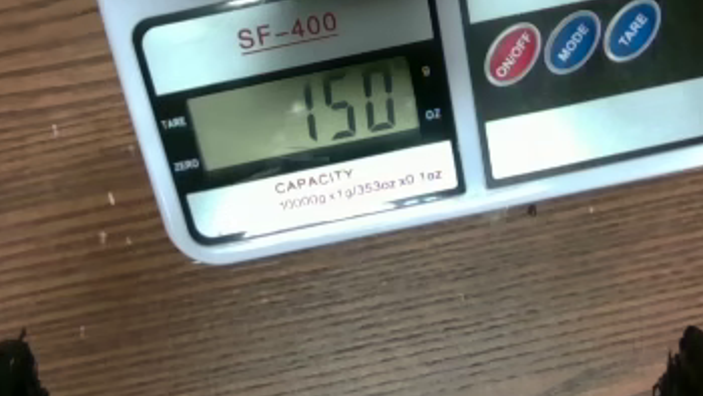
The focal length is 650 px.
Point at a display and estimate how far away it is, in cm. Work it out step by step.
Location: (324, 109)
Opposite edges: (197, 134), (412, 92)
Size in pixels = sqrt((412 - 197)^2 + (134 - 92)^2) = 219 px
Physical size ≈ 5.1 cm
Depth = focal length * physical size / size in pixels = 650 * 5.1 / 219 = 15.1 cm
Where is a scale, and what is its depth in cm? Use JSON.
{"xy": [416, 55], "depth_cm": 15.1}
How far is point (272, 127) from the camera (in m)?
0.15
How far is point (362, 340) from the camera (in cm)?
18.3
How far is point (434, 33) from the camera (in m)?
0.15
